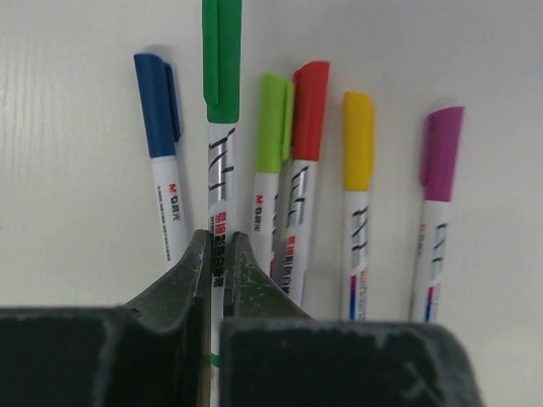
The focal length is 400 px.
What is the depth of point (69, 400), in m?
0.030
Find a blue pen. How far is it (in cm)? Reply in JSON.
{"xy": [154, 73], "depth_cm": 15.8}
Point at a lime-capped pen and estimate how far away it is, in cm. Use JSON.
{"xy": [276, 89], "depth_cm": 16.3}
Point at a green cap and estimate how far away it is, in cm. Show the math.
Location: (221, 5)
Edges: (203, 55), (239, 56)
Size in pixels = sqrt((239 - 203)^2 + (56 - 55)^2) = 36 px
True size: about 1.1 cm
Distance from the camera = focal length * true size / size in pixels = 400 * 1.1 / 36 = 12.2 cm
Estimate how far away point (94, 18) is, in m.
0.164
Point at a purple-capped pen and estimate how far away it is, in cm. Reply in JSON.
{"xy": [443, 124], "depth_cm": 17.0}
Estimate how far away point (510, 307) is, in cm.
18.4
